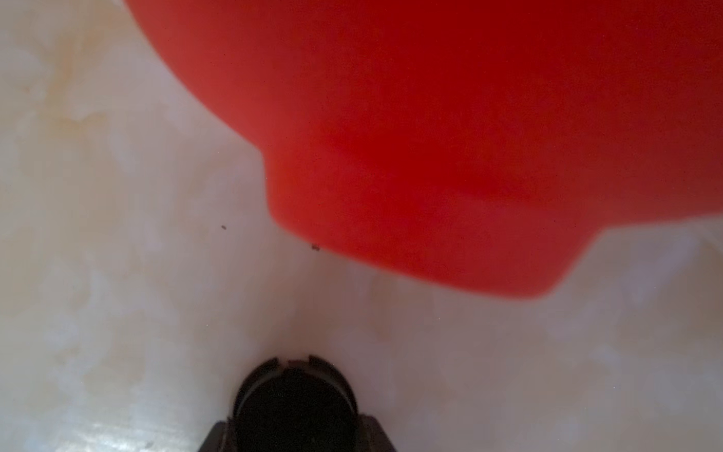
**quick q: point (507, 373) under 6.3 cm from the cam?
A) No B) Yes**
A) No

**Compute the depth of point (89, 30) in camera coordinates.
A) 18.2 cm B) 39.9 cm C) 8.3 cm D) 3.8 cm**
C) 8.3 cm

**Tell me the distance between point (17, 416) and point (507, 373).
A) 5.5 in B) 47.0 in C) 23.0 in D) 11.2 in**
A) 5.5 in

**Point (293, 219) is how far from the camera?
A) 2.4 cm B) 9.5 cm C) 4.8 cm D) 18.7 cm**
B) 9.5 cm

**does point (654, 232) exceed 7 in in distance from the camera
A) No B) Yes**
A) No

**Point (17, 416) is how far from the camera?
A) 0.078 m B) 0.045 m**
A) 0.078 m

